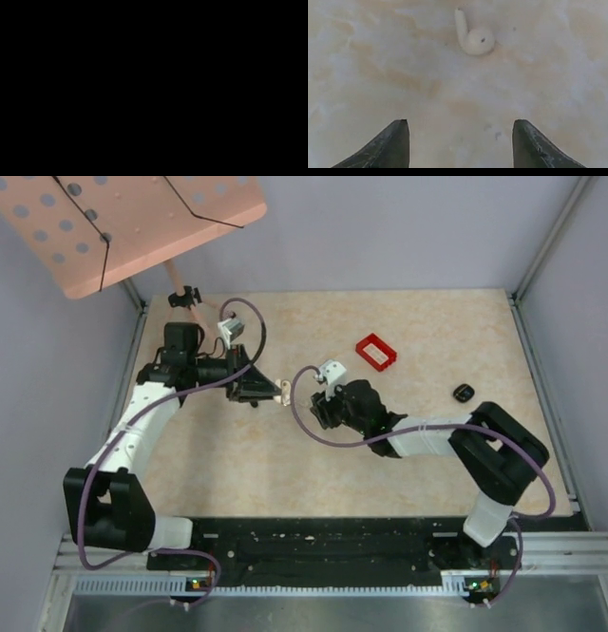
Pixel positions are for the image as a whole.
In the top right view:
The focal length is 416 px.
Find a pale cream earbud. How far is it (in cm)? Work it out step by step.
Pixel: (474, 37)
Endpoints: (456, 26), (492, 50)
Size in pixels = sqrt((492 - 456)^2 + (50 - 26)^2) = 43 px
Physical size ≈ 2.4 cm
Distance = focal length * physical size / size in pixels = 416 * 2.4 / 43 = 23.2 cm
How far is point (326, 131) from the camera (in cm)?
22.0
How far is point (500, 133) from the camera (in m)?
0.218
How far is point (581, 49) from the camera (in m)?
0.232
